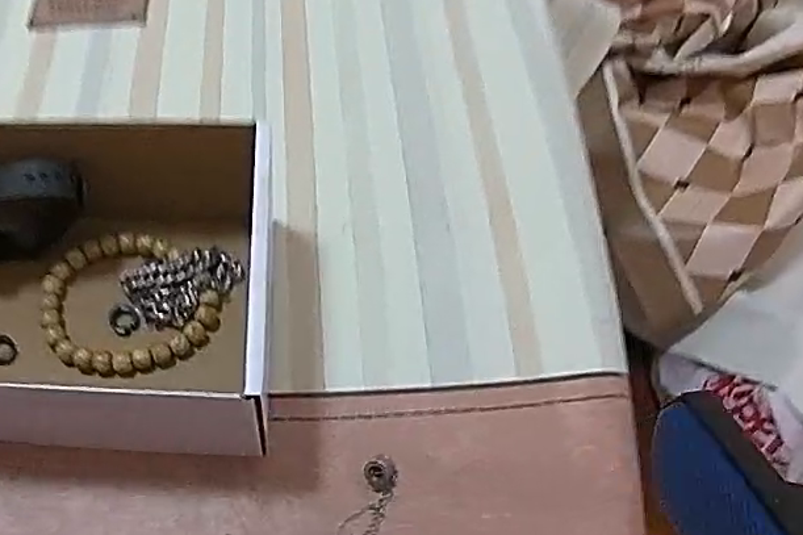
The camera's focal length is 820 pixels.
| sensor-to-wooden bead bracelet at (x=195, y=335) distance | 34 centimeters. |
